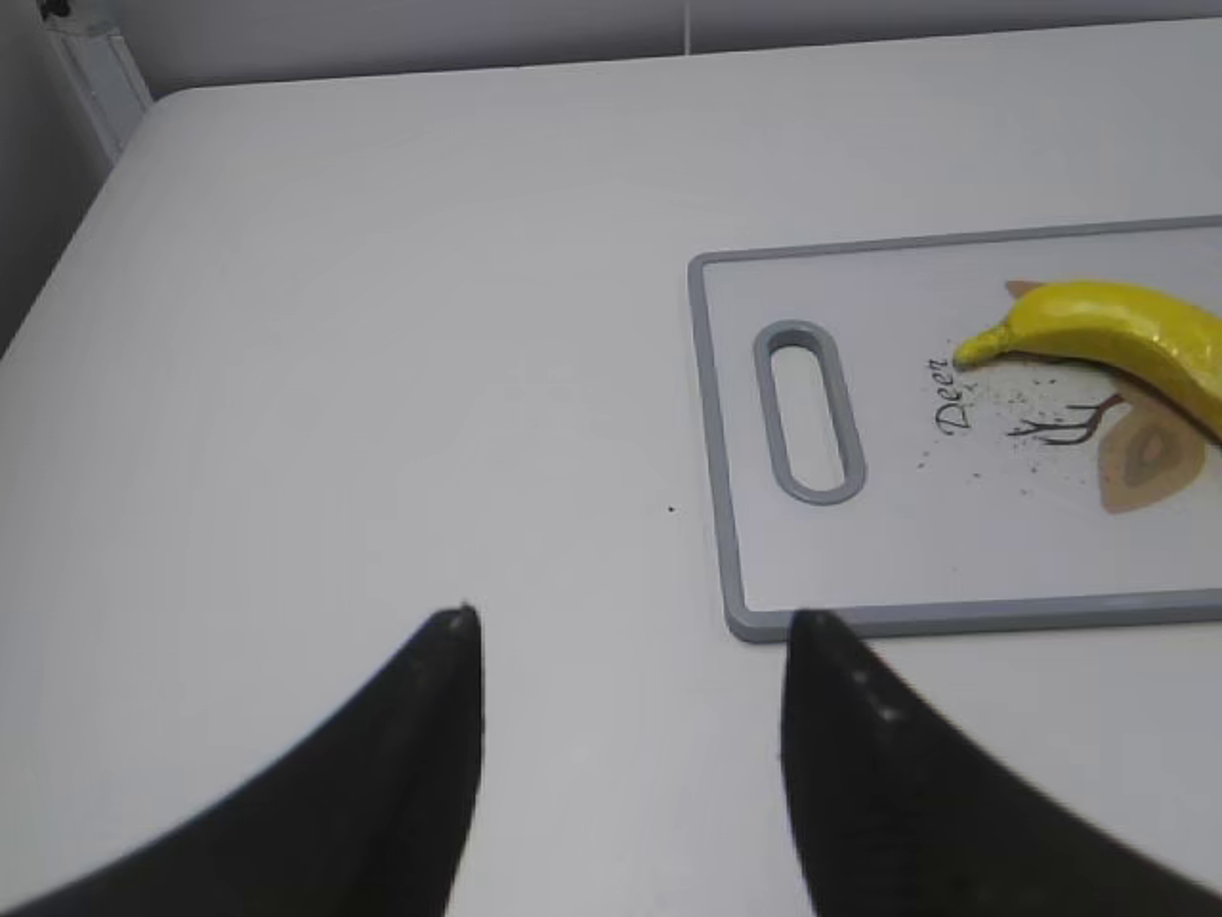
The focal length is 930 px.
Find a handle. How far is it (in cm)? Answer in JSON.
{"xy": [804, 335], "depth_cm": 47.0}
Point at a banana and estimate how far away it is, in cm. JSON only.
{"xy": [1135, 329], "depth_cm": 41.8}
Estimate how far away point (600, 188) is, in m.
0.572
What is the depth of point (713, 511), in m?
0.410
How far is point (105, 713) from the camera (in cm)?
37.5
